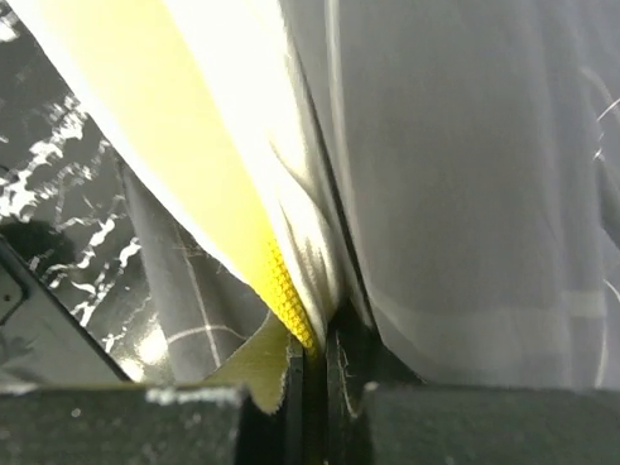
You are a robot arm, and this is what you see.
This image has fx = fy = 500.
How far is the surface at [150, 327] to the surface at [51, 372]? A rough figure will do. Straight line: 0.10 m.
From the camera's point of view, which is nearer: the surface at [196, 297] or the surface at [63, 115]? The surface at [196, 297] is closest.
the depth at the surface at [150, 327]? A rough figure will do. 0.44 m or so.
